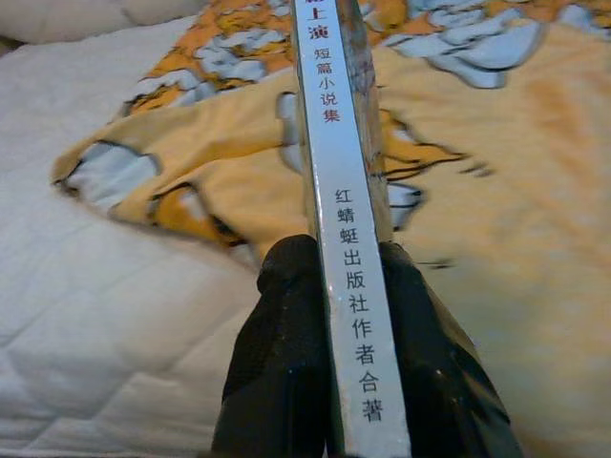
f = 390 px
Input: Which one's further back, the point at (204,389) or the point at (240,139)?
Output: the point at (240,139)
Input: Does the gap between the lens and the point at (588,96) exceed 900 millimetres? (Y/N)
Output: N
Input: Is the point at (362,329) more remote from the camera than the point at (172,333)? (Y/N)
Output: N
